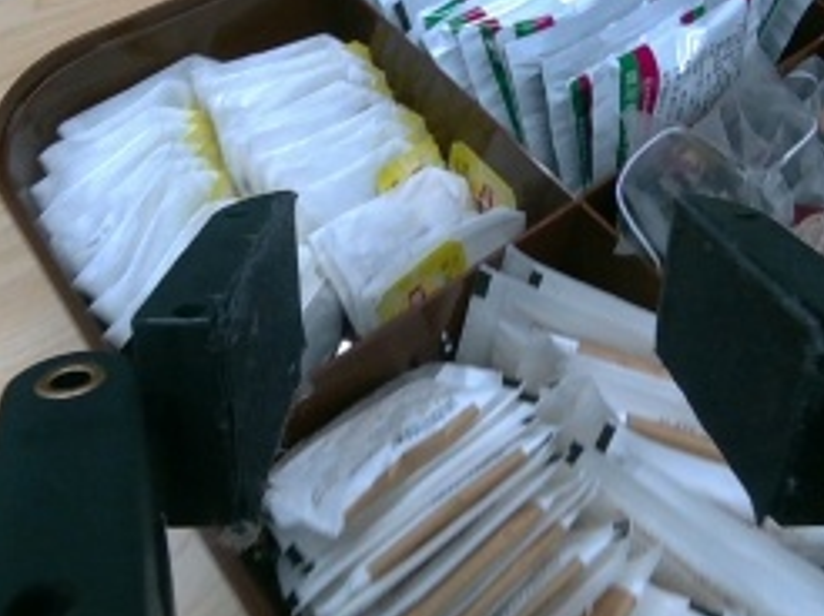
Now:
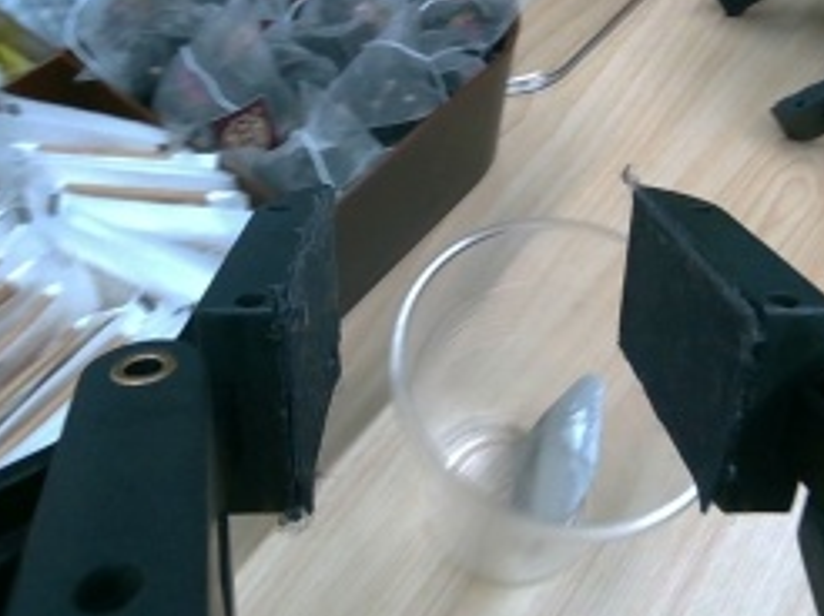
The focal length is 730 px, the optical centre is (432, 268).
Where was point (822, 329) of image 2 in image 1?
on the gripper
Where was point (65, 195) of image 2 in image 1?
[622, 431]
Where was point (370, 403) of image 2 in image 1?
out of view
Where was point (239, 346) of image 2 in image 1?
on the gripper
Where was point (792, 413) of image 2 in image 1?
on the gripper
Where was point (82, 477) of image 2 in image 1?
on the gripper
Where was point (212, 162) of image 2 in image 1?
hidden
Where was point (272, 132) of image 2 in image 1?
out of view
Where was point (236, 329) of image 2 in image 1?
on the gripper
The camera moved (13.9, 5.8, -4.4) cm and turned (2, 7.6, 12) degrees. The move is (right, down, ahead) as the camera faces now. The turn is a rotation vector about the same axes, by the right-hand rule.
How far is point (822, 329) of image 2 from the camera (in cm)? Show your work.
Match in image 1: it moves with the camera, so can't triangulate
Depth by eye ≈ 7.7 cm
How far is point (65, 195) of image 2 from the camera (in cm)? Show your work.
Match in image 1: (622, 431)
Lens distortion: small
Without the rotation = (622, 431) rotated by (-2, -7.6, -12) degrees = (555, 420)
Parallax in x = 555 − 65 = 490 px
Pixels from centre = 555 − 432 = 123 px
Depth = (focal length × move right − pixels from centre × move ahead) / parallax = (730 × 13.9 − 123 × (-4.4)) / 490 = (10147 − (-541.2)) / 490 = 10688.2 / 490 = 21.8 cm
